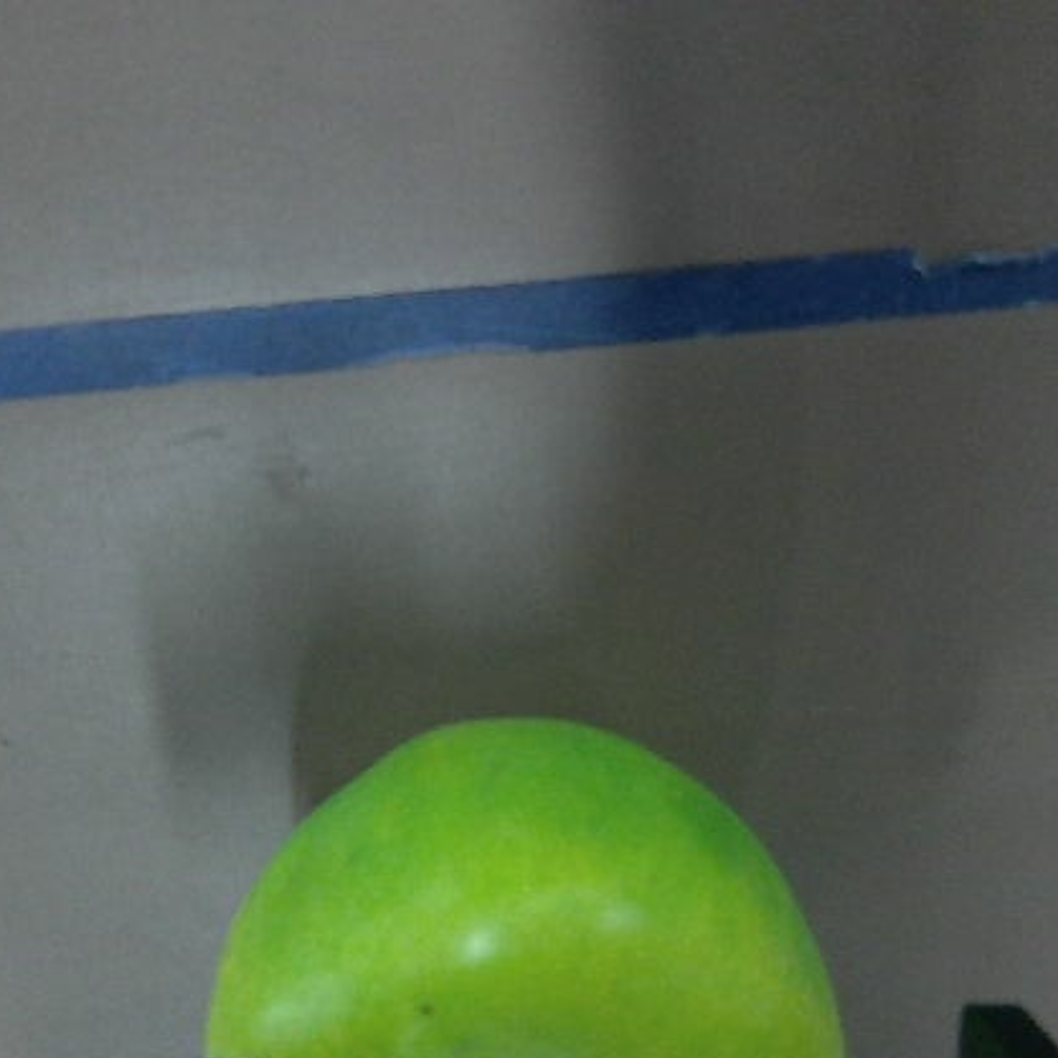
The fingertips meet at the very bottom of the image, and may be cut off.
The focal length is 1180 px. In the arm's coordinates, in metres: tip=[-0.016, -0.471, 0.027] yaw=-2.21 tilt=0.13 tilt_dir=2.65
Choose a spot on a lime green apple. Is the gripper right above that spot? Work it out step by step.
Lime green apple: at (534, 975)
Where the gripper would land: (592, 1035)
Offset right in the picture ≈ -0.008 m
Offset up in the picture ≈ 0.023 m
Picture right, in the arm's axes = (cos(yaw), sin(yaw)) = (cos(-2.21), sin(-2.21)) = (-0.597, -0.803)
Picture up, in the arm's axes = (-sin(yaw), cos(yaw)) = (0.803, -0.597)
Move = offset right * picture right + offset up * picture up = -0.008 * (-0.597, -0.803) + 0.023 * (0.803, -0.597) = (0.023, -0.007) m
New position = tip + move = (-0.016, -0.471) + (0.023, -0.007) = (0.007, -0.478) m
Length of the move = sqrt(0.023^2 + (-0.007)^2) = 0.024 m
Lined up (within 0.02 m)? 0.024 >= 0.02, so no
